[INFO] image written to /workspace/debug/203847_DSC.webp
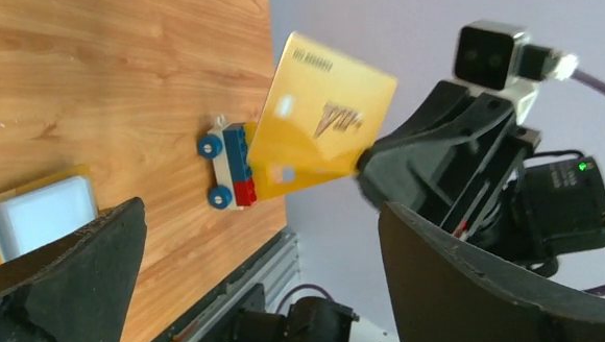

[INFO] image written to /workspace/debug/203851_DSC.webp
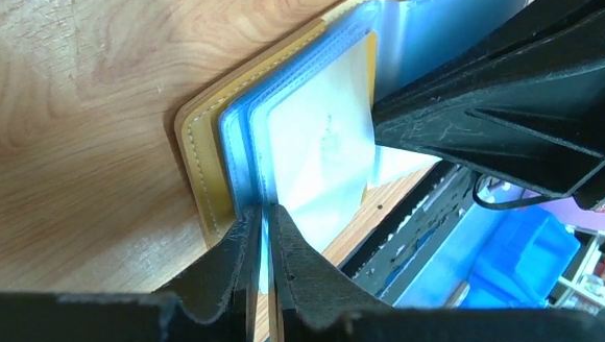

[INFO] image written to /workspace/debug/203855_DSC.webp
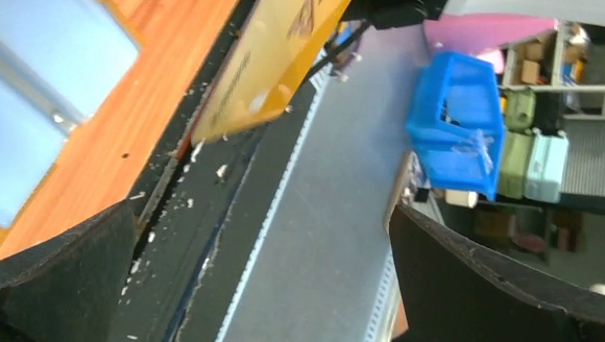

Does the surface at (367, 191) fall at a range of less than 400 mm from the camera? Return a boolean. False
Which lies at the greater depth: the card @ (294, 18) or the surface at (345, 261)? The surface at (345, 261).
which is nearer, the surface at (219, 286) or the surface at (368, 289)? The surface at (219, 286).
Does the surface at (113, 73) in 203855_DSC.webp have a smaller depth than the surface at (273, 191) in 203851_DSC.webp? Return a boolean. False
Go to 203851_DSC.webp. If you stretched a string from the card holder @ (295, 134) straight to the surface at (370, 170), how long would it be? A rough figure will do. Around 62 mm.
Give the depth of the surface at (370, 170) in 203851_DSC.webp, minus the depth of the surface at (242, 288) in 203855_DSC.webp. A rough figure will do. -223 mm.
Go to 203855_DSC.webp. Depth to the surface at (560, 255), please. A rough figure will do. Around 4319 mm.
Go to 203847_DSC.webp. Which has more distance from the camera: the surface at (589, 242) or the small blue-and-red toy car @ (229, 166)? The small blue-and-red toy car @ (229, 166).
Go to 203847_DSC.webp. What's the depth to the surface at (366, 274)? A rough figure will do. Around 852 mm.
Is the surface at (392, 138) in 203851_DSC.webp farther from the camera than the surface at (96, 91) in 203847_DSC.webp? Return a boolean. False
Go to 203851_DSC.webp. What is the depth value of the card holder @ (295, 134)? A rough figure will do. Around 137 mm.
